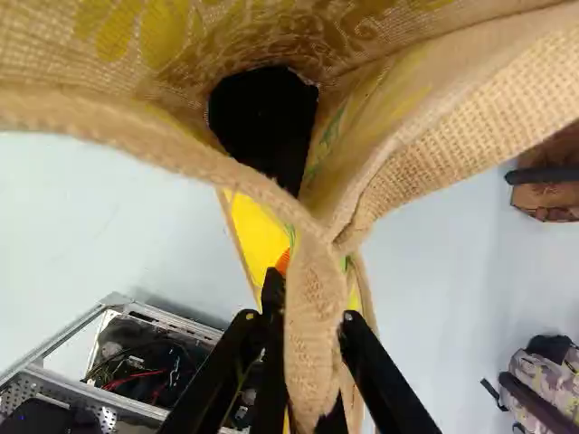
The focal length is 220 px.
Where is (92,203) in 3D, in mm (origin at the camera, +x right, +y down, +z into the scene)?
(-567, -61, 588)

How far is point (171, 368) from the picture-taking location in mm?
552

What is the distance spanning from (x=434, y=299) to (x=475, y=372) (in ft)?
1.354

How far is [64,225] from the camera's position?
591 millimetres

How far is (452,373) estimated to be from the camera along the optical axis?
83.7 centimetres

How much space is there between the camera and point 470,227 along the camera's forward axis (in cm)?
72.0

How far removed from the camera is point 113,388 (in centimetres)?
52.0

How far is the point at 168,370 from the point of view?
1.798 feet

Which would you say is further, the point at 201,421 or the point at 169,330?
the point at 169,330

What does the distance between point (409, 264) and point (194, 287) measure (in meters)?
0.697

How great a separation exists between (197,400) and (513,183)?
98.1 cm

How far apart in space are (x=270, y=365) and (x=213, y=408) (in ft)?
0.089

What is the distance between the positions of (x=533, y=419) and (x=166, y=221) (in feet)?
4.915

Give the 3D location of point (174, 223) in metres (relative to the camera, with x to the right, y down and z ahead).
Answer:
(-0.357, -0.006, 0.621)

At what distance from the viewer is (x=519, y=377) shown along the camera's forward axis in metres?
0.817

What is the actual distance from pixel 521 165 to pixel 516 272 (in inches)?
15.52

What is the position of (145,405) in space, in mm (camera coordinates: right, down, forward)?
(-279, 328, 385)

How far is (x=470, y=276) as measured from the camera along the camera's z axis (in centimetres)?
75.8

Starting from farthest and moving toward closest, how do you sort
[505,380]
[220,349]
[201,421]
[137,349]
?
1. [505,380]
2. [137,349]
3. [220,349]
4. [201,421]

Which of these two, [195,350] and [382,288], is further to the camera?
[382,288]

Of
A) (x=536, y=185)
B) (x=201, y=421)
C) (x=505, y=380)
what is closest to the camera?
(x=201, y=421)

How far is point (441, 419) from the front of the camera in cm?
87.7

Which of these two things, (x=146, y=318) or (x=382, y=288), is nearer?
(x=146, y=318)
